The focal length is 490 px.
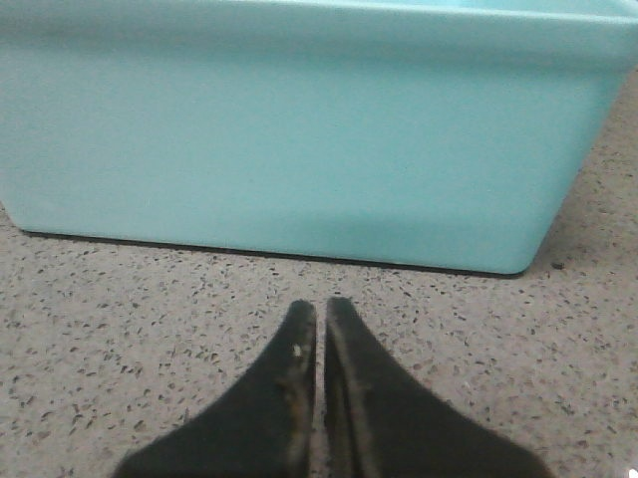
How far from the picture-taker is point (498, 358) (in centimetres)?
17.2

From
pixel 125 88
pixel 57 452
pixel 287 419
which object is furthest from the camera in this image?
pixel 125 88

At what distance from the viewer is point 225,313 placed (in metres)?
0.18

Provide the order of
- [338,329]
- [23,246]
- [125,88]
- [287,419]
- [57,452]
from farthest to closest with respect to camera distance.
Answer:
[23,246] > [125,88] > [57,452] > [338,329] > [287,419]

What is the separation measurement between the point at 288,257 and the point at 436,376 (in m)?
0.08

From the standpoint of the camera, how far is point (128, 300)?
0.19 metres

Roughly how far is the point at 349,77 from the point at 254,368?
0.10m

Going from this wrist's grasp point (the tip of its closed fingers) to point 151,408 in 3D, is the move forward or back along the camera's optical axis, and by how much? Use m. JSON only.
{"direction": "forward", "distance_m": 0.035}

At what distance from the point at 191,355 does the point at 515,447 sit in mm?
127

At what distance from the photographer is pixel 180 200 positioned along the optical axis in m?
0.19

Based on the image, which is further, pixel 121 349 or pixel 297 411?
pixel 121 349

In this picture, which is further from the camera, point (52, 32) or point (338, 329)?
point (52, 32)

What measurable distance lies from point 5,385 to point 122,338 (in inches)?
1.41

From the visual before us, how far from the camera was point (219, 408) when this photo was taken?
2.56 inches

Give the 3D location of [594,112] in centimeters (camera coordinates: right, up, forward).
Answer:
(8.6, 3.4, 15.5)

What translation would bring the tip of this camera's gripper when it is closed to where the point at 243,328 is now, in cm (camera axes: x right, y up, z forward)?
(-2.7, -0.6, 6.1)

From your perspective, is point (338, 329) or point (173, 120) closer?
point (338, 329)

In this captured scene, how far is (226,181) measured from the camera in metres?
0.18

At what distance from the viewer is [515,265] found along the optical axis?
0.20m

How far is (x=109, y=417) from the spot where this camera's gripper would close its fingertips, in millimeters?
75

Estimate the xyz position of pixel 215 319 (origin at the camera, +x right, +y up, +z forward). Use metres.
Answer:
(-0.038, -0.037, 0.180)

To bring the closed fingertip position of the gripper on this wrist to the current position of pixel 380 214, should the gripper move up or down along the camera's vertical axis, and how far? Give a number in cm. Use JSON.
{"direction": "up", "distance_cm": 3.5}

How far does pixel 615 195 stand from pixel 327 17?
0.20 m

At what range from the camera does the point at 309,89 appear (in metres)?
0.16

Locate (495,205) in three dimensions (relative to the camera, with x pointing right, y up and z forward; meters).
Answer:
(0.064, 0.005, 0.180)

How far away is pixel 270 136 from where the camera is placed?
16.9 centimetres
